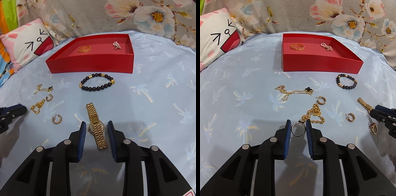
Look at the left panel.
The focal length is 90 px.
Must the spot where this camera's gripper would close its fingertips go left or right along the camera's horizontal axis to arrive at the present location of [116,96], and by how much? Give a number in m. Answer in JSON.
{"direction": "right", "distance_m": 0.034}

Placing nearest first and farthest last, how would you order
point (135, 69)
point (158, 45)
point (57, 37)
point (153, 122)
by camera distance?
point (153, 122) < point (135, 69) < point (158, 45) < point (57, 37)

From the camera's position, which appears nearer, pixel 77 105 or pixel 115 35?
pixel 77 105

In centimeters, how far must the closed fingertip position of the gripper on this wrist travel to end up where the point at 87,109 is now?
3.8

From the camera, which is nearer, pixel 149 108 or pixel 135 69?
pixel 149 108

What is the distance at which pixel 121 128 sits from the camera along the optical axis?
0.408 ft

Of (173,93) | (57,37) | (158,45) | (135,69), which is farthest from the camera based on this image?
(57,37)

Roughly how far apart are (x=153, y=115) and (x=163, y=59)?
224mm

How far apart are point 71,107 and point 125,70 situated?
0.473 ft

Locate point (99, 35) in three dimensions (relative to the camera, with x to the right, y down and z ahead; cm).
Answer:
(0.6, -28.1, 34.9)

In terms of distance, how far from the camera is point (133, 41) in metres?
0.334

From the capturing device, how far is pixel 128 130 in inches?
4.75

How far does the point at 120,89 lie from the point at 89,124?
88 millimetres

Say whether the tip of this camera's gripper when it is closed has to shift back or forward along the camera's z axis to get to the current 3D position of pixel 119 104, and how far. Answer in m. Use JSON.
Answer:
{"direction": "forward", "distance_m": 0.026}

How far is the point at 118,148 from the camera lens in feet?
0.236

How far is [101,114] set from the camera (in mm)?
146

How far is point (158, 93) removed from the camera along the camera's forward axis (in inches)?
6.12

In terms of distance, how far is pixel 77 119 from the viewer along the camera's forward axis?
14.4 cm

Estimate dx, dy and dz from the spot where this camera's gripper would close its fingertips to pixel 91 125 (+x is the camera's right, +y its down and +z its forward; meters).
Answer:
(-0.009, -0.001, 0.003)

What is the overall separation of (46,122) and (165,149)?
0.651 ft

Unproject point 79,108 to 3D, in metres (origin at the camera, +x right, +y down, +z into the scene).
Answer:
(-0.032, 0.018, 0.160)

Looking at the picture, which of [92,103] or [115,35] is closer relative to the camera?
[92,103]

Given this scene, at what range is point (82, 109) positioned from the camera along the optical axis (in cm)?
15.8

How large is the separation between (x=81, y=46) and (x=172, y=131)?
0.467m

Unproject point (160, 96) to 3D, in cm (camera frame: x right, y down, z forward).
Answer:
(12.0, -0.4, 15.0)

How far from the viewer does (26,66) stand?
1.392 feet

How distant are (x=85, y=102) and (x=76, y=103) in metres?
0.017
